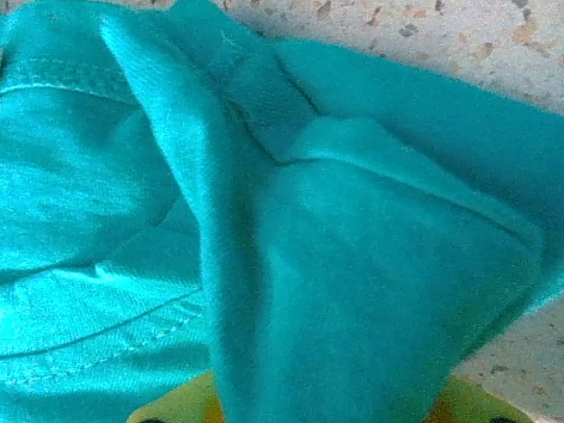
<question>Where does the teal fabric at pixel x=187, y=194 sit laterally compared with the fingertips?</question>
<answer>I'd say 2.7 centimetres left.</answer>
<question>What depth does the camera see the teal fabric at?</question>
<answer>The depth is 9.1 centimetres.</answer>
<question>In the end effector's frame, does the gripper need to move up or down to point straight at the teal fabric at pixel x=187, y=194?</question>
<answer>You'd move up.</answer>
